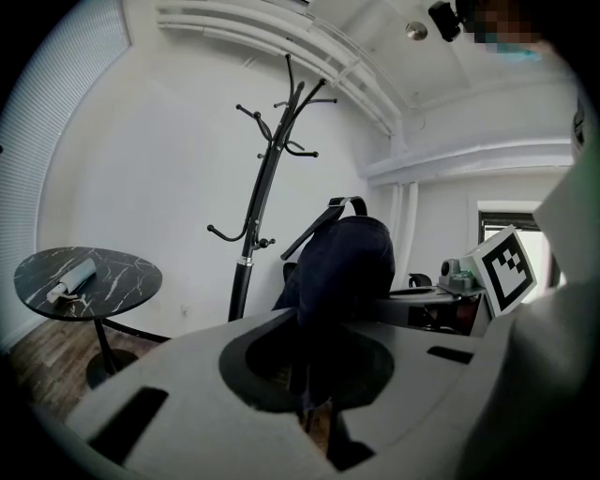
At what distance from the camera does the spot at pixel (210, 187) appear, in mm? 847 mm
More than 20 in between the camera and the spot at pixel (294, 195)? yes
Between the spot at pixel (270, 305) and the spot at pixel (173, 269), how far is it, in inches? 30.8 in
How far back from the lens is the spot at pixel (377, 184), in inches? 60.0 in
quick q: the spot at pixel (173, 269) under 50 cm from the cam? no
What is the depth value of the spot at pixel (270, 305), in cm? 110.6 cm
